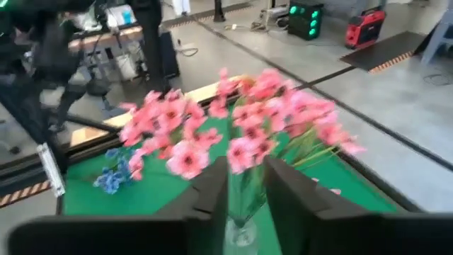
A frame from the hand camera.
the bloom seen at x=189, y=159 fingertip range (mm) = 120
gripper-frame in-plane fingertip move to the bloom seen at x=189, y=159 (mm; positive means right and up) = [-45, -51]
